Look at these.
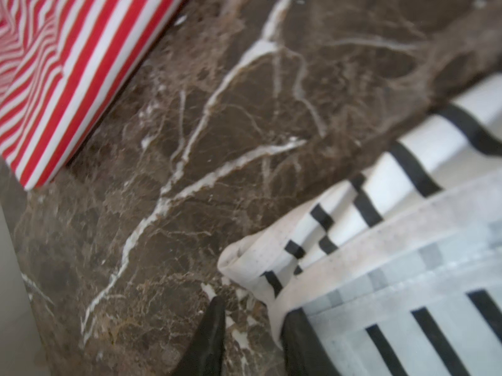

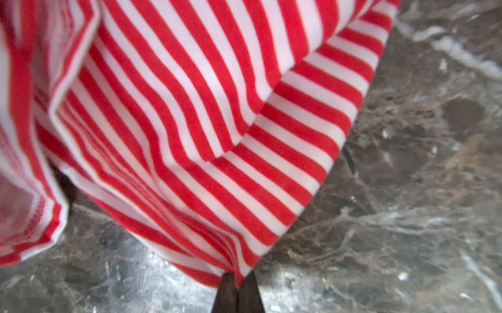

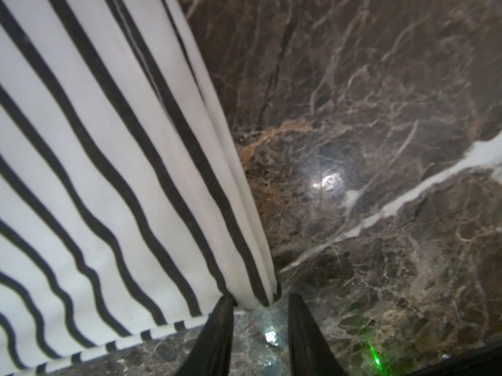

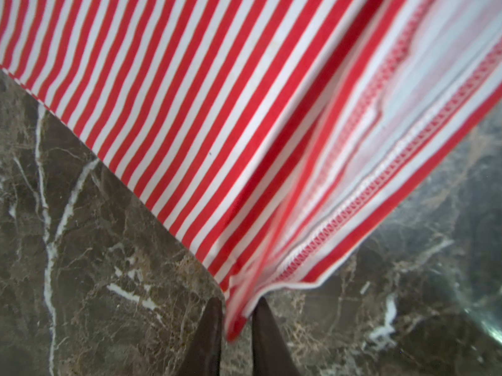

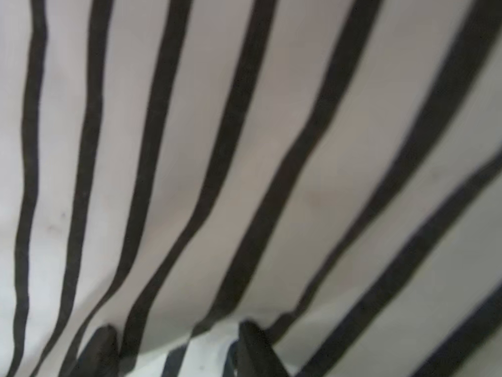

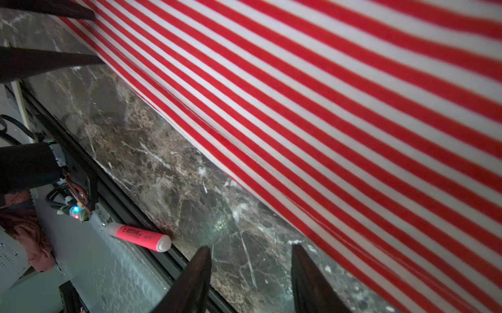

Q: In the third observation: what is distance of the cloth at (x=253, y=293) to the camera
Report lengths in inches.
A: ~4.1 in.
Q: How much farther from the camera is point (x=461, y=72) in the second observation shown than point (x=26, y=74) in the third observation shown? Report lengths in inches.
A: 1.0 in.
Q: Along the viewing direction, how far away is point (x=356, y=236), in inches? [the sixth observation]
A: ~3.8 in.
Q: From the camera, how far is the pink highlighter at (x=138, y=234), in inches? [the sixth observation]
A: ~7.9 in.
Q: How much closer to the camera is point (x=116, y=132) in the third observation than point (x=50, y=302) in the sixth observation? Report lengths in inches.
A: 17.9 in.
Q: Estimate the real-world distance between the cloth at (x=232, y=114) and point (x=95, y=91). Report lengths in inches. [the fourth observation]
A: ~3.1 in.
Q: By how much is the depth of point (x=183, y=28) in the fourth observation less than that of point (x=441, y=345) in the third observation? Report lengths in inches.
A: 0.8 in.
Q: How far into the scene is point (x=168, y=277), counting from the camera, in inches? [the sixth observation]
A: ~8.3 in.
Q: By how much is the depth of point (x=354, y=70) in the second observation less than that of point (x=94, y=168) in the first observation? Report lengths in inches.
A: 2.9 in.
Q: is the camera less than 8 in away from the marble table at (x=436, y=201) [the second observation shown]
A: Yes.
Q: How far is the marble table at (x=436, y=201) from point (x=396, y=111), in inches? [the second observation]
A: ~1.6 in.
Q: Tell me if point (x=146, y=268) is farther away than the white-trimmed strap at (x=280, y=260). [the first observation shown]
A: Yes.
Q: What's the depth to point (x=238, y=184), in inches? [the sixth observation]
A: ~5.1 in.
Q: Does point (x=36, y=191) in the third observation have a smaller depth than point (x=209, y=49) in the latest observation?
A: Yes.
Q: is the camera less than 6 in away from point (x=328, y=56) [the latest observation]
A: Yes.
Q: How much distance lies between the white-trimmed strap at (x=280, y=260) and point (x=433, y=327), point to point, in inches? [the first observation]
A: ~2.2 in.
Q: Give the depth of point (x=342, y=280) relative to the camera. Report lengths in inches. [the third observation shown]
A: ~4.0 in.
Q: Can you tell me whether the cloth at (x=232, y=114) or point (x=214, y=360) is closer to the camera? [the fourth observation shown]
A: Point (x=214, y=360).
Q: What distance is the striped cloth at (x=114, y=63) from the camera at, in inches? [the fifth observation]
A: ~3.0 in.
